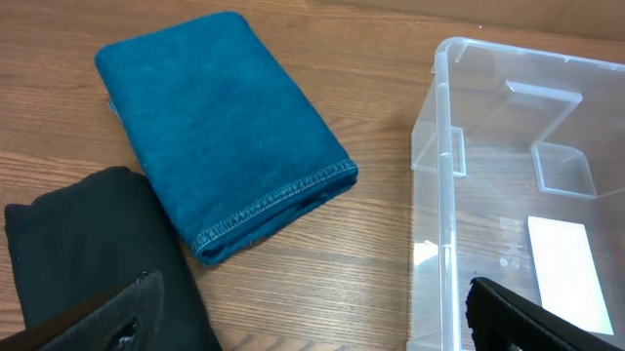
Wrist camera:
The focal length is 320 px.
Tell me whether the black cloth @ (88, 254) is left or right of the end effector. left
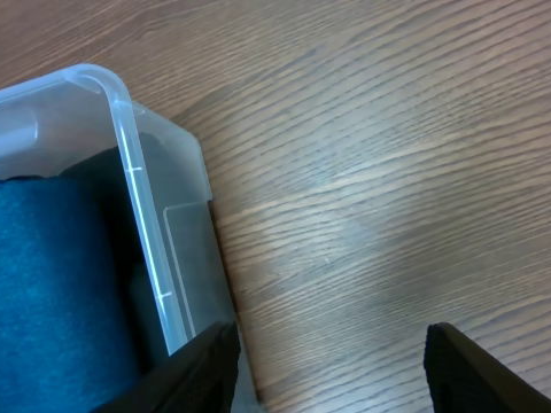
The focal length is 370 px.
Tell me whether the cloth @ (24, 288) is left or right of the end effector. left
